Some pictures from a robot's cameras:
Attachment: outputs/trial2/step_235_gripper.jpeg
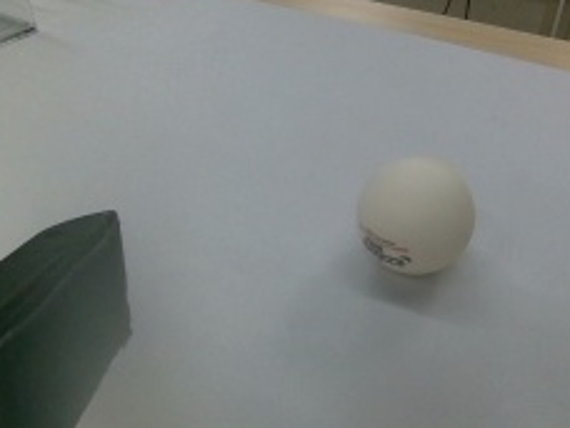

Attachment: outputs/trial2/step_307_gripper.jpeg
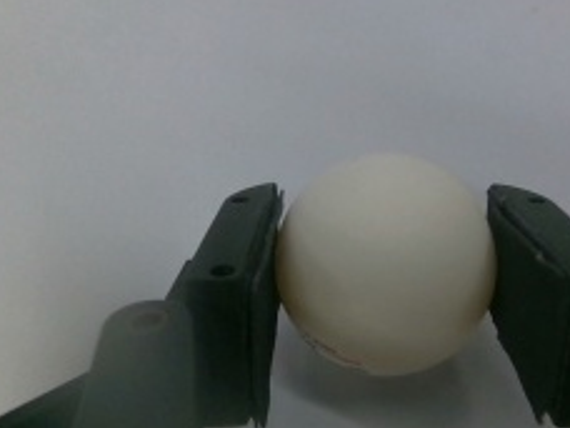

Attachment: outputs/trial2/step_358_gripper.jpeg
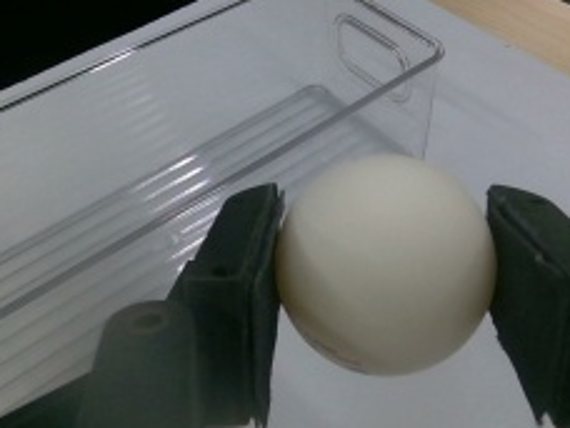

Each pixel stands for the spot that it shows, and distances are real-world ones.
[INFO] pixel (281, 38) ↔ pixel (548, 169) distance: 15.7 cm.
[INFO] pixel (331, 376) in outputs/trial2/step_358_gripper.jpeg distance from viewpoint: 21.6 cm.
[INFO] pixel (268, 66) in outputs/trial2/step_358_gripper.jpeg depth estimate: 30.1 cm.
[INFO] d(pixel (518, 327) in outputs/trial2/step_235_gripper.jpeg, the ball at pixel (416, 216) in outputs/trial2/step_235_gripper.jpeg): 5.0 cm.
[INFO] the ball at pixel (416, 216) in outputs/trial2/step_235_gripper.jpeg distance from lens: 16.9 cm.
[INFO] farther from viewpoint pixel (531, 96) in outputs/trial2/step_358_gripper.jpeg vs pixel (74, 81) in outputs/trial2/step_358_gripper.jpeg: Pixel (531, 96) in outputs/trial2/step_358_gripper.jpeg.
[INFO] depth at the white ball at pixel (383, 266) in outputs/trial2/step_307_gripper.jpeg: 7.4 cm.
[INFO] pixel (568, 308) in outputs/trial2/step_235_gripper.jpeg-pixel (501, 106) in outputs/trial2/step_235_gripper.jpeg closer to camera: Pixel (568, 308) in outputs/trial2/step_235_gripper.jpeg.
